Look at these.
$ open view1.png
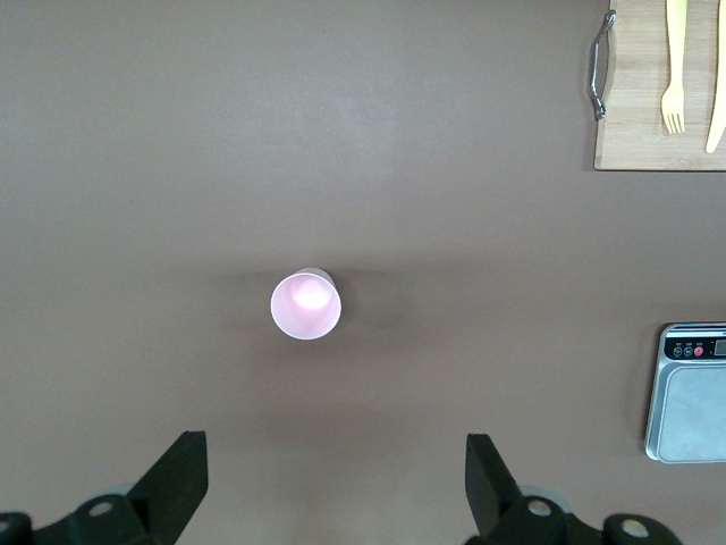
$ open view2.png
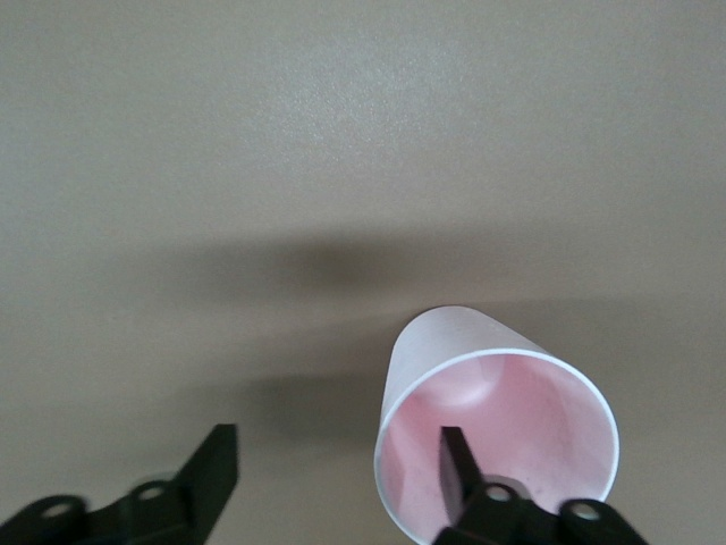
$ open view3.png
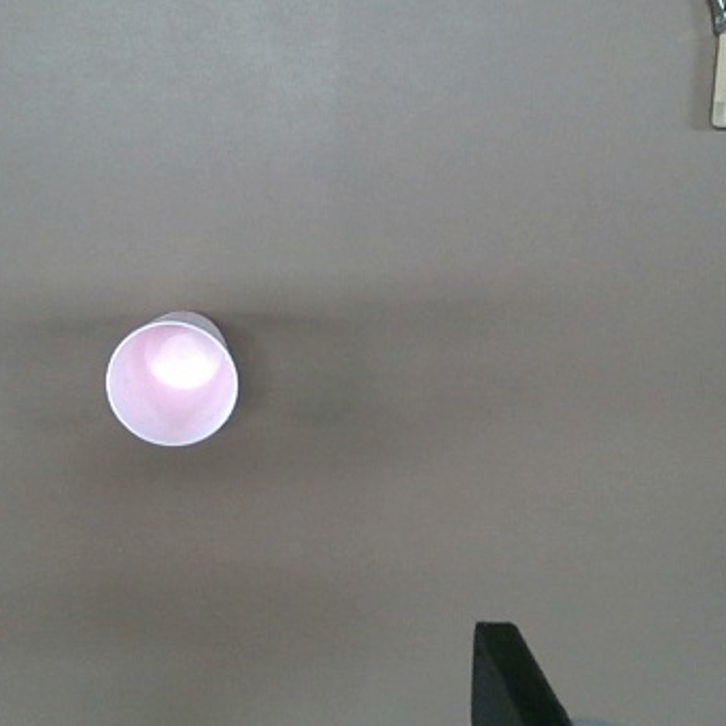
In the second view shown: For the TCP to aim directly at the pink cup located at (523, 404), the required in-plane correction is eight centimetres right and zero centimetres up.
